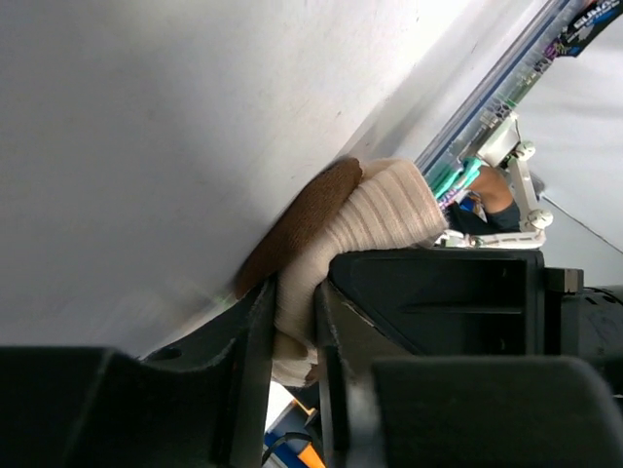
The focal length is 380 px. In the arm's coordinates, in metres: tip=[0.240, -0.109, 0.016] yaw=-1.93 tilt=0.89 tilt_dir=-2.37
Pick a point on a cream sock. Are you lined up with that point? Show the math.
Cream sock: at (392, 212)
Going straight down, the gripper lands at: (270, 259)
Gap right in the image ≈ 0.042 m
Gap up in the image ≈ 0.017 m
Image right, in the arm's axes = (cos(yaw), sin(yaw)) = (cos(-1.93), sin(-1.93)) = (-0.352, -0.936)
Image up, in the arm's axes = (-sin(yaw), cos(yaw)) = (0.936, -0.352)
Move = gap right × image right + gap up × image up = 0.042 × (-0.352, -0.936) + 0.017 × (0.936, -0.352) = (0.001, -0.045) m
Goal = tip + move = (0.240, -0.109) + (0.001, -0.045) = (0.241, -0.154) m
Length of the move = √(0.001² + (-0.045)²) = 0.045 m
Lined up (within 0.02 m)? 0.045 ≥ 0.02, so no
